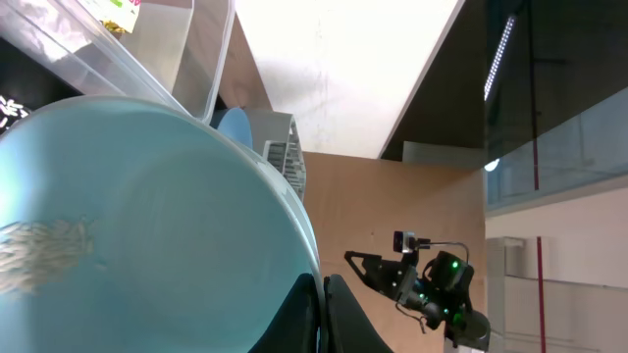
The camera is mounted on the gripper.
The depth of the spot at column 153, row 243 is 14cm.
Comparing the spot at column 279, row 89 with the spot at column 363, row 147, the object at greater depth is the spot at column 363, row 147.
The image puts the spot at column 543, row 173 at a depth of 257cm.
Of the two, the spot at column 237, row 237 and the spot at column 479, row 158, the one nearest the camera is the spot at column 237, row 237.
